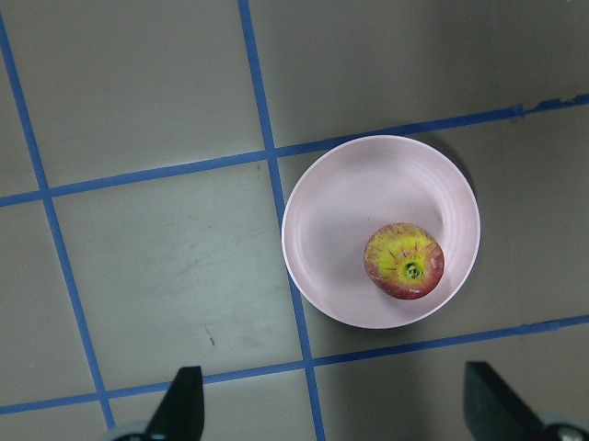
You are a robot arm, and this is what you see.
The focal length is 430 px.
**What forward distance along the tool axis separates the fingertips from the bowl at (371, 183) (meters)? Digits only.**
0.288

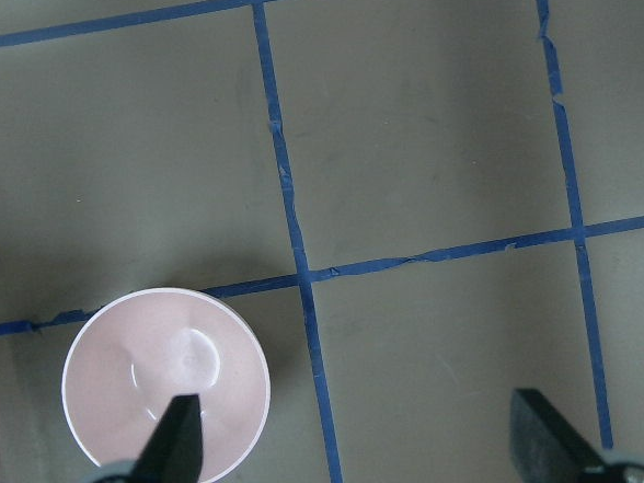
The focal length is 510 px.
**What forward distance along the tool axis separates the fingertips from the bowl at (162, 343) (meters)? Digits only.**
0.261

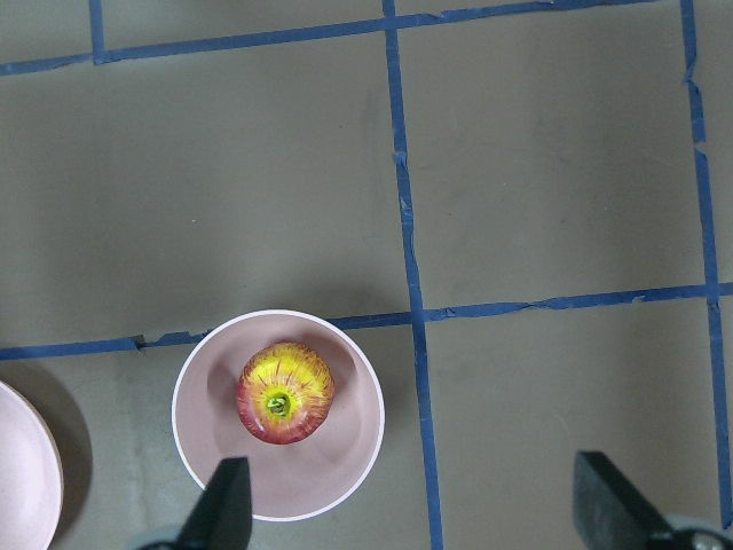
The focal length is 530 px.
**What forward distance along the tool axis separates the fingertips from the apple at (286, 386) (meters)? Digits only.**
0.211

